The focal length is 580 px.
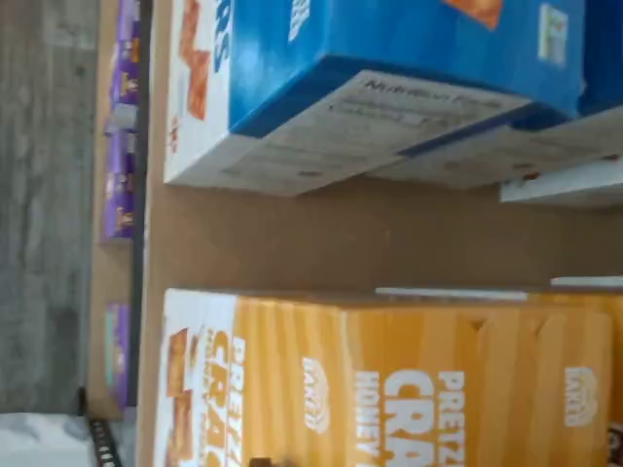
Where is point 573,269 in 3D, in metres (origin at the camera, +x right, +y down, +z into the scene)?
(0.186, 0.018, 0.432)

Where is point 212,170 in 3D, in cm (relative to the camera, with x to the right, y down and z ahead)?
(-4.9, -3.3, 26.8)

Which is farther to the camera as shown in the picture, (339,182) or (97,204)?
(97,204)

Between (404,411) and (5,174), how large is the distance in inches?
38.90

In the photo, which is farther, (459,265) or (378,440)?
(459,265)

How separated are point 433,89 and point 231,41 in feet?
0.278

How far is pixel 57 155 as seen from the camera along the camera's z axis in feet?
3.211

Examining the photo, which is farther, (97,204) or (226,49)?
(97,204)

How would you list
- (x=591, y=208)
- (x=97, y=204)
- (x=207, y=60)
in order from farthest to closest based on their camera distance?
(x=97, y=204)
(x=591, y=208)
(x=207, y=60)

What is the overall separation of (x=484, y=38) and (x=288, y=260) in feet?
0.742

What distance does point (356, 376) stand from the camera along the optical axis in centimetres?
11.8

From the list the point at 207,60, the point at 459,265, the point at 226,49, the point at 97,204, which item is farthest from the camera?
the point at 97,204

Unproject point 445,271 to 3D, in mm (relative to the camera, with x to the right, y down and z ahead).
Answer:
(83, 18, 388)

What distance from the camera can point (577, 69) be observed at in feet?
0.483

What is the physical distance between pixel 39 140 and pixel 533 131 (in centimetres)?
91.9

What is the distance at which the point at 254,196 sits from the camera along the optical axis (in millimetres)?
337

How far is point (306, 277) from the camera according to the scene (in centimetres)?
34.8

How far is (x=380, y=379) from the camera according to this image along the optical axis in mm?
117

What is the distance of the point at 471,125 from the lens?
171 mm

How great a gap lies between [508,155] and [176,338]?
0.590 feet

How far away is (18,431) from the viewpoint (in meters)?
0.874

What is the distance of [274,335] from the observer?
15.5cm

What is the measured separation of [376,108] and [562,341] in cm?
7.5
